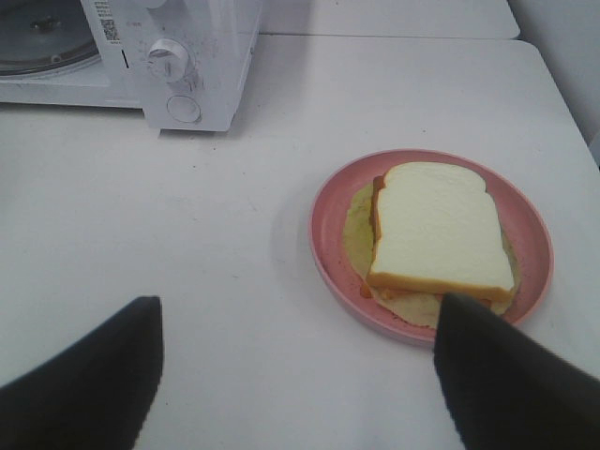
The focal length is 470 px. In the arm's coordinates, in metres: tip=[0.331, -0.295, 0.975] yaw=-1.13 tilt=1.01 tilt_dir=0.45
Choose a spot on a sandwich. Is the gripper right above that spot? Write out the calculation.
Sandwich: at (433, 230)
Going straight down, the gripper lands: below the picture
Gap right in the picture ~ 0.115 m
Gap up in the picture ~ 0.174 m
Picture right, in the arm's axes = (cos(yaw), sin(yaw)) = (cos(-1.13), sin(-1.13)) = (0.427, -0.904)
Picture up, in the arm's axes = (-sin(yaw), cos(yaw)) = (0.904, 0.427)
Move = gap right * picture right + gap up * picture up = 0.115 * (0.427, -0.904) + 0.174 * (0.904, 0.427) = (0.206, -0.030) m
Target = tip + move = (0.331, -0.295) + (0.206, -0.030) = (0.537, -0.325) m
Length of the move = sqrt(0.206**2 + (-0.030)**2) = 0.208 m
Lined up (within 0.02 m)? 0.208 >= 0.02, so no
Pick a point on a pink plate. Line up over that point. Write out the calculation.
Pink plate: at (328, 226)
Going straight down, the gripper lands: below the picture
Gap right in the picture ~ 0.030 m
Gap up in the picture ~ 0.207 m
Picture right, in the arm's axes = (cos(yaw), sin(yaw)) = (cos(-1.13), sin(-1.13)) = (0.427, -0.904)
Picture up, in the arm's axes = (-sin(yaw), cos(yaw)) = (0.904, 0.427)
Move = gap right * picture right + gap up * picture up = 0.030 * (0.427, -0.904) + 0.207 * (0.904, 0.427) = (0.200, 0.061) m
Target = tip + move = (0.331, -0.295) + (0.200, 0.061) = (0.531, -0.234) m
Length of the move = sqrt(0.200**2 + 0.061**2) = 0.209 m
Lined up before the move (within 0.02 m)? 0.209 >= 0.02, so no
